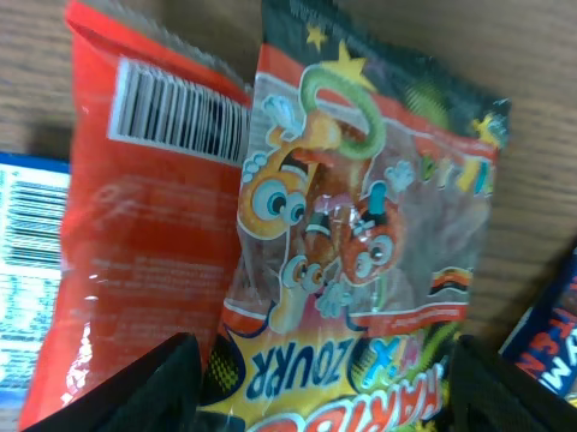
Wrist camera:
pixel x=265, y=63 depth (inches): 4
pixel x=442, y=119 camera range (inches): 5
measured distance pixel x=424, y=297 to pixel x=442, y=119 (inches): 2
